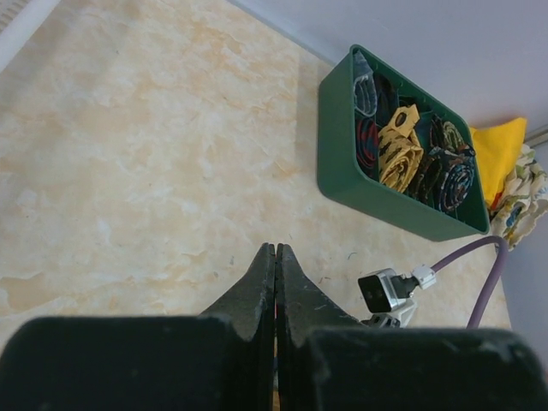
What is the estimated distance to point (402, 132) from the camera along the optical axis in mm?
529

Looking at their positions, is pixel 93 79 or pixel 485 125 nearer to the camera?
pixel 93 79

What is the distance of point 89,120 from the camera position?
0.367m

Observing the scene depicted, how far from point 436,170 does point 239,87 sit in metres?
0.306

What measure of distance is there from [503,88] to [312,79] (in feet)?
1.314

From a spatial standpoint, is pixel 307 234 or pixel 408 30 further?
pixel 408 30

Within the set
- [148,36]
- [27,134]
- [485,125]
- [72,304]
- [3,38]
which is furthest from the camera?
[485,125]

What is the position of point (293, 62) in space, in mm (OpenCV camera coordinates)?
(31, -227, 587)

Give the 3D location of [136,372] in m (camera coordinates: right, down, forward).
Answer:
(-0.012, 0.014, 0.031)

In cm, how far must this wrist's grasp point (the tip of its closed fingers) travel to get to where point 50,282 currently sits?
24.4

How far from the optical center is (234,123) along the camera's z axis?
0.472 metres

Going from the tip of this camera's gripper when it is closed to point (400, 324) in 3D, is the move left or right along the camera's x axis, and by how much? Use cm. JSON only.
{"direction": "right", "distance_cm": 12.8}

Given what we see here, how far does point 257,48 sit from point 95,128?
286 millimetres

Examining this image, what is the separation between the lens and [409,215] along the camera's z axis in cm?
54.0

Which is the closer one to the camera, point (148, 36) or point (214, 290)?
point (214, 290)

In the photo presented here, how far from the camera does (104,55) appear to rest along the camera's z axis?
40.1 cm

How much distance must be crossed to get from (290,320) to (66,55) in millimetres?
411

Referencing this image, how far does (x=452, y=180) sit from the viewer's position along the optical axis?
543 millimetres

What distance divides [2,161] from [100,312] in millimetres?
153

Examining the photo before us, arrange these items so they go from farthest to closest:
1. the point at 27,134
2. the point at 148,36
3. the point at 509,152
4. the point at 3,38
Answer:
the point at 509,152 → the point at 148,36 → the point at 27,134 → the point at 3,38

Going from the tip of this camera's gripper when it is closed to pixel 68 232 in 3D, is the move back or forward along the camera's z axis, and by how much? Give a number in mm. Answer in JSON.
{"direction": "forward", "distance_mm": 173}

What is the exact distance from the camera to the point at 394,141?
0.501 meters

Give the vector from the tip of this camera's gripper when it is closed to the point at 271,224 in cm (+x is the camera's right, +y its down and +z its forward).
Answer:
(-0.4, 0.4, 30.2)

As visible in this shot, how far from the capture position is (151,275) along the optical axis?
0.351 m

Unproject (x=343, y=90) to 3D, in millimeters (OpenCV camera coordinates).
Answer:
(98, -162, 519)

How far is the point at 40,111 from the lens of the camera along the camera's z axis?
1.127 feet

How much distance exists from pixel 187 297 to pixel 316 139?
0.307 metres
